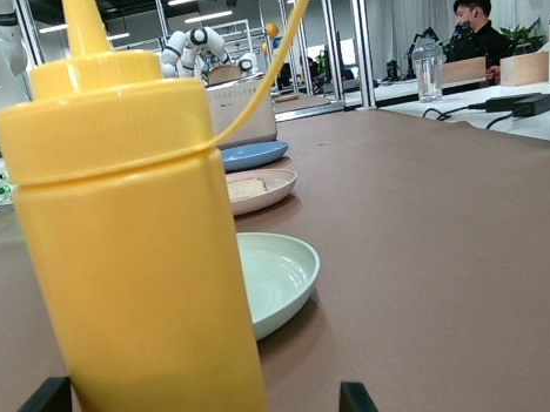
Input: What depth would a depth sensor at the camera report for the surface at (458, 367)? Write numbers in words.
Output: Twenty-four centimetres
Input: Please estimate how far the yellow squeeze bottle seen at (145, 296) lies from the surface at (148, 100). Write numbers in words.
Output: Four centimetres
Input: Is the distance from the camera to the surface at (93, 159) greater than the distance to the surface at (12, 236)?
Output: No
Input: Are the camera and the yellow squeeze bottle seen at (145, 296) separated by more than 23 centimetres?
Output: No
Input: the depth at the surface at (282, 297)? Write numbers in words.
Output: Thirty-three centimetres
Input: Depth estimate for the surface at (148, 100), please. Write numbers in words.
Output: Ten centimetres
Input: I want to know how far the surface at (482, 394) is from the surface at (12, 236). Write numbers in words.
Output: Seventy-three centimetres
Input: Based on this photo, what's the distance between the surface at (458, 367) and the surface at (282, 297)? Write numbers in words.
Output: Thirteen centimetres
